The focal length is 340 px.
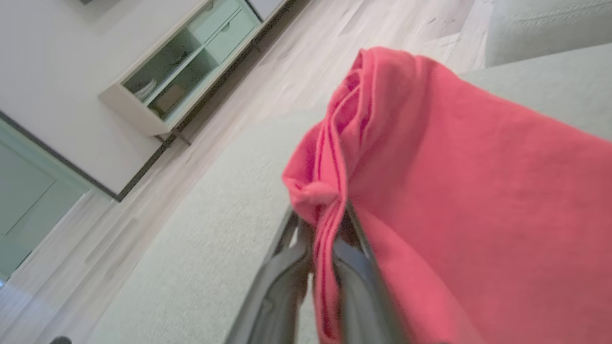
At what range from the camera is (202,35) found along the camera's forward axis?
2.022 m

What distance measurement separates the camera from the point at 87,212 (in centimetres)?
236.5

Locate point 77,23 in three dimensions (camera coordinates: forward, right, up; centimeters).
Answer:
(187.3, -127.2, 83.0)

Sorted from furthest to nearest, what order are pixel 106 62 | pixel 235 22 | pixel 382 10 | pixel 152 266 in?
pixel 235 22
pixel 106 62
pixel 382 10
pixel 152 266

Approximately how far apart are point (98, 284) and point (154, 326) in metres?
1.430

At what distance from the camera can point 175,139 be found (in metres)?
2.265

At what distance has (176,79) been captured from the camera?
2.084 m

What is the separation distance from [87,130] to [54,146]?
186 millimetres

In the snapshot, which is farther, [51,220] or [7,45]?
[51,220]

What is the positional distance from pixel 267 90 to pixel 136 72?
0.748m

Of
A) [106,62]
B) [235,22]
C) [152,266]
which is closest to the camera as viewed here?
[152,266]

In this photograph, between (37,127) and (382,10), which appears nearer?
(382,10)

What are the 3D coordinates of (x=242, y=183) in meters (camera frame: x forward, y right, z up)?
(0.457, -0.086, -0.016)

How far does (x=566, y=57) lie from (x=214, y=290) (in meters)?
0.391

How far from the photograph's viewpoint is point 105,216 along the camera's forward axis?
2.080 meters

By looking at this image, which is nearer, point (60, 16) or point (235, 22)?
point (60, 16)

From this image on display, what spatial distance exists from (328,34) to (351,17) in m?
0.150

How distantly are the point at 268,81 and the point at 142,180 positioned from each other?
1001mm

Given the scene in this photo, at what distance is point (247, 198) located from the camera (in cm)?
41.7

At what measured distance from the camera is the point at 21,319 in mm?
1811

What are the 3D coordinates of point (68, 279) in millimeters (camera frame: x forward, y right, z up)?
(1775, -1266, -572)

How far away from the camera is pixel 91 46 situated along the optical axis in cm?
192.4

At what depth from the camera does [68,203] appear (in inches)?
93.58
